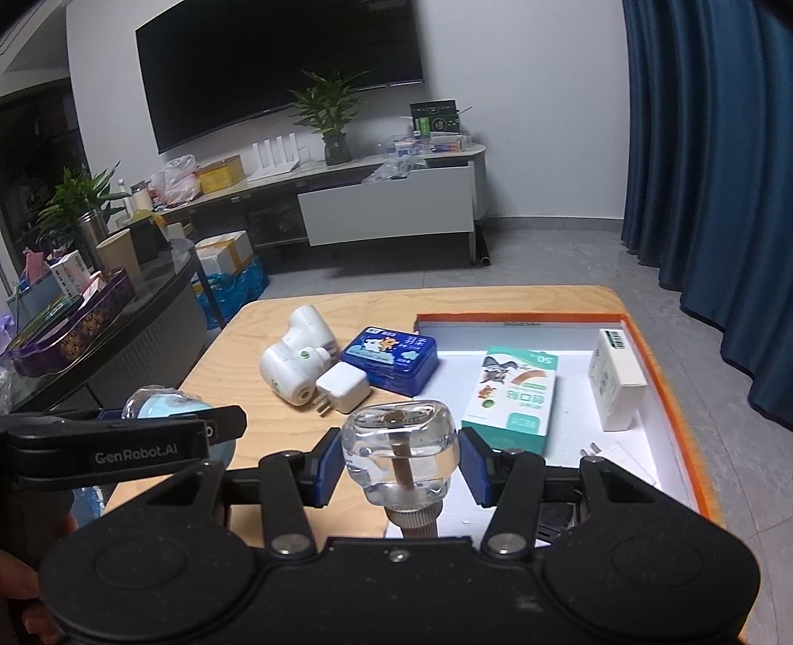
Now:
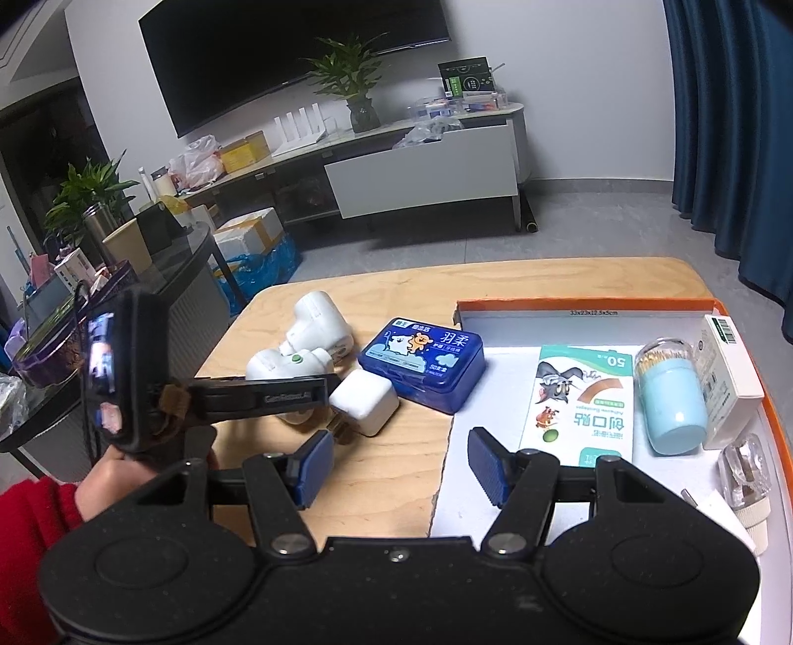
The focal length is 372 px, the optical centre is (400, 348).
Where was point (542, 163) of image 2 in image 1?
[500, 201]
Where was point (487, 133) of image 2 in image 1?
[449, 173]
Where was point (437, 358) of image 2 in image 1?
[403, 354]
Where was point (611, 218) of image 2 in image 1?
[561, 253]
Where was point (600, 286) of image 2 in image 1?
[533, 307]
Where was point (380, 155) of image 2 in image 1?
[350, 188]
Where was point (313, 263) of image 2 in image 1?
[280, 285]
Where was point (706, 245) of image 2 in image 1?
[651, 279]
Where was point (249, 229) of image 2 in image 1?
[222, 250]
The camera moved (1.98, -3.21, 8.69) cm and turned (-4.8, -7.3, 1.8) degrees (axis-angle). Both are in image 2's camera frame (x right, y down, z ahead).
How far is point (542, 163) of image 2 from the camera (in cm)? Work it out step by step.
Match in image 1: (500, 201)
Lens distortion: too large to triangulate
Depth: about 133.5 cm
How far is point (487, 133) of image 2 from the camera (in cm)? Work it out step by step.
Match in image 1: (449, 173)
Lens distortion: too large to triangulate
Depth: about 91.5 cm
